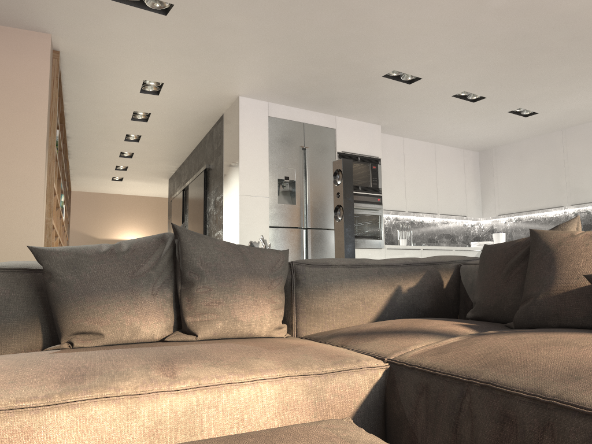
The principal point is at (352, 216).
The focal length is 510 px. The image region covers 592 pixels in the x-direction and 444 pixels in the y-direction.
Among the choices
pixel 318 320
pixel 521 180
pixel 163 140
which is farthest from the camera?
pixel 521 180

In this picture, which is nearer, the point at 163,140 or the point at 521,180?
the point at 163,140

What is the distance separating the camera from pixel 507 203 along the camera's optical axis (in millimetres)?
7410

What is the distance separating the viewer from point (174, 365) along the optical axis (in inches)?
47.7

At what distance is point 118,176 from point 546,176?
7070 millimetres

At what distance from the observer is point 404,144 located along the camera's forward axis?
693cm

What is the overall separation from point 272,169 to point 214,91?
971mm

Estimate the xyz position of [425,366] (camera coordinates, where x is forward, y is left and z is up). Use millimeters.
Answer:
(1242, -179, -365)

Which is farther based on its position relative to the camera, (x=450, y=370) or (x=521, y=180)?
(x=521, y=180)

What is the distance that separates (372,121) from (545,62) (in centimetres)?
220

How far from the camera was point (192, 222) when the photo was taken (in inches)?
274

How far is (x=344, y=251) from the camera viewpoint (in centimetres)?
277

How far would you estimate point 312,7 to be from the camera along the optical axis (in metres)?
3.57

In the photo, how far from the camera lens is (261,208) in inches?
206

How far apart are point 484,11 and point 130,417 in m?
3.55

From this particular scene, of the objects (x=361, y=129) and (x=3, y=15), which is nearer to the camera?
(x=3, y=15)

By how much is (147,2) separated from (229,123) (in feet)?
6.86

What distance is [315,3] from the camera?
3.52 m

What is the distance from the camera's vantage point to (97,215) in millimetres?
10416

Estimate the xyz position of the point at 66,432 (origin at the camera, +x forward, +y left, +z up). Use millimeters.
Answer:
(993, 558, -420)

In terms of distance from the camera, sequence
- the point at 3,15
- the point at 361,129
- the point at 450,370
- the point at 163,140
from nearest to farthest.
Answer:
1. the point at 450,370
2. the point at 3,15
3. the point at 361,129
4. the point at 163,140

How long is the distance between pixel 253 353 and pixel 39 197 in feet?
10.3

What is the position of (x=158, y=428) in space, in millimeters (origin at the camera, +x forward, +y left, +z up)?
(1063, 406, -443)
